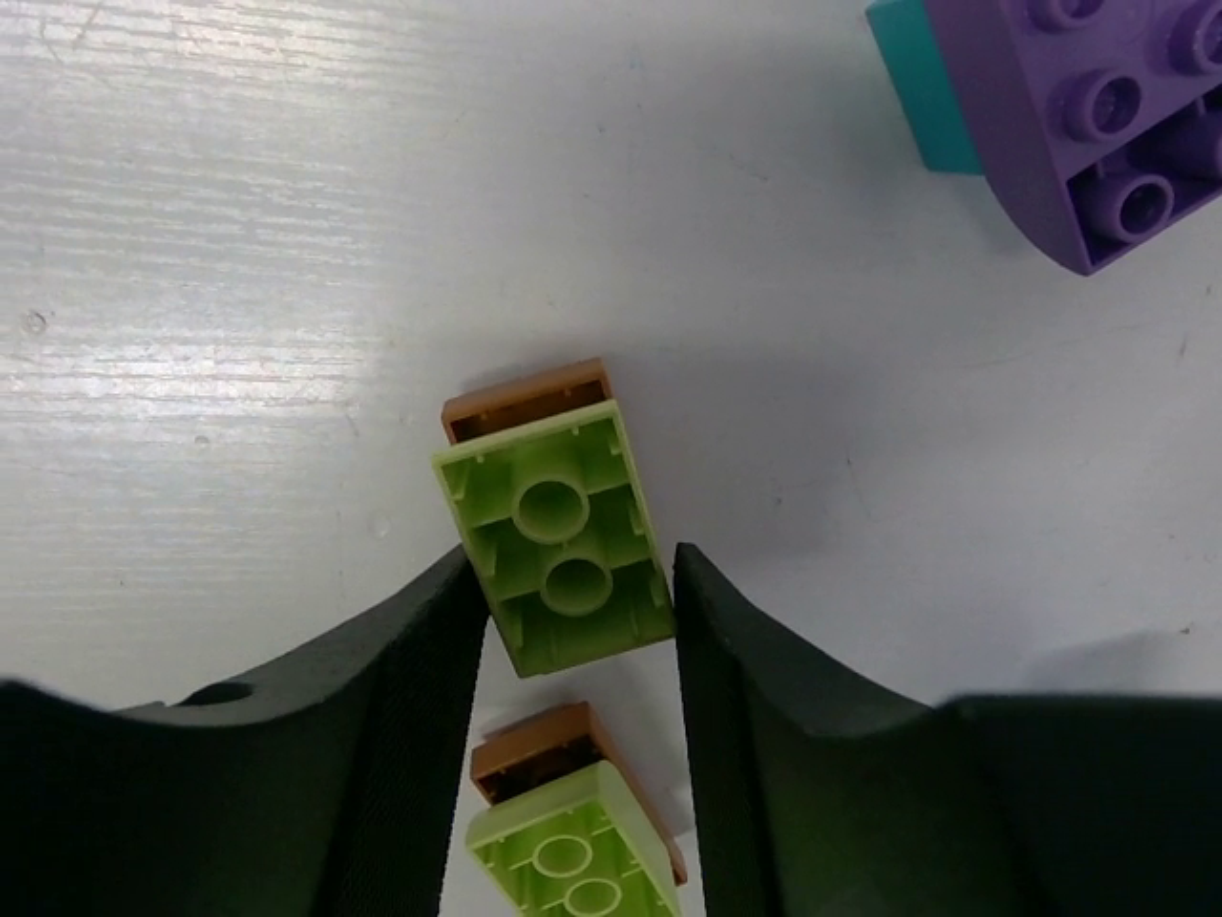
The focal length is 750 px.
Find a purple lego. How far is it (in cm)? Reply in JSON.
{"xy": [1089, 96], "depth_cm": 9.8}
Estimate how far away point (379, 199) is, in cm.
13.0
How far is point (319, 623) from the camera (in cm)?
16.5
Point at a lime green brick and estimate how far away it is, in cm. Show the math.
Pixel: (545, 497)
Endpoints: (475, 566), (648, 516)
Apparent span = sqrt((648 - 475)**2 + (566 - 516)**2) = 180 px
Real span ~ 3.0 cm
Distance = focal length * real span / apparent span = 750 * 3.0 / 180 = 12.5 cm
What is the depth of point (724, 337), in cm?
14.8
